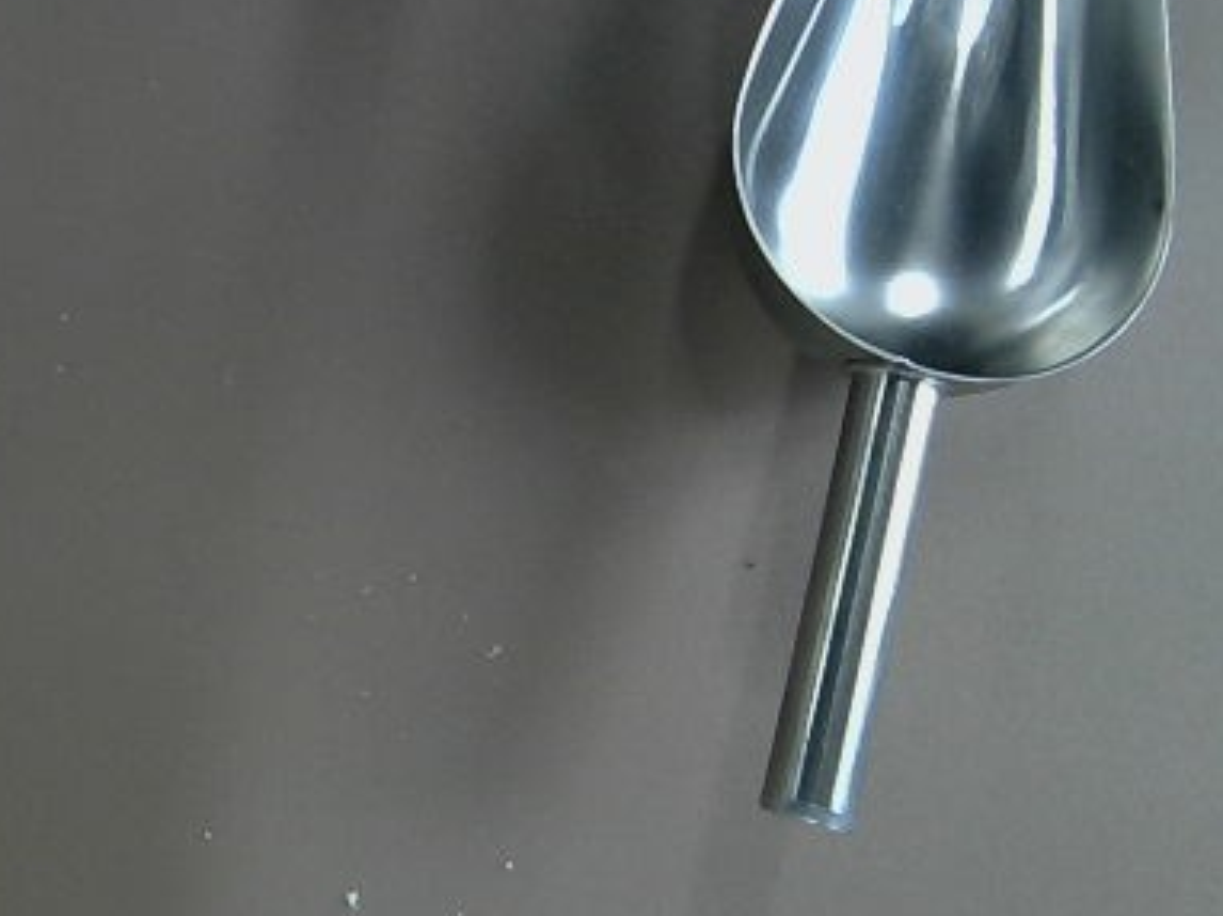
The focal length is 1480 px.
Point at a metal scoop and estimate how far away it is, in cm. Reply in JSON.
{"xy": [949, 187], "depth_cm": 33.3}
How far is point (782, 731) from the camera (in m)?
0.300
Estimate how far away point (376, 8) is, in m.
0.351
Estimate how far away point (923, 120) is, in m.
0.335
